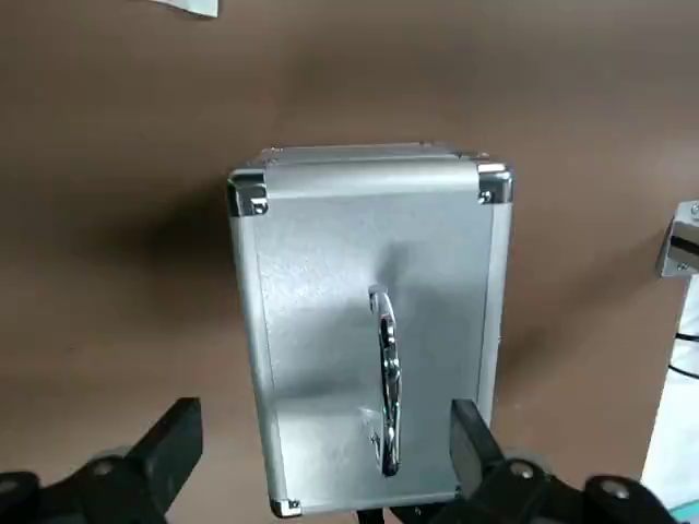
### Left or right: where is the curved chrome handle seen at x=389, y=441 relative to the jaws?
(A) left
(B) right
(B) right

### Give the along-axis distance from the fingertip plane to the curved chrome handle.
(A) 12.1 inches
(B) 5.9 inches
(C) 2.9 inches
(C) 2.9 inches

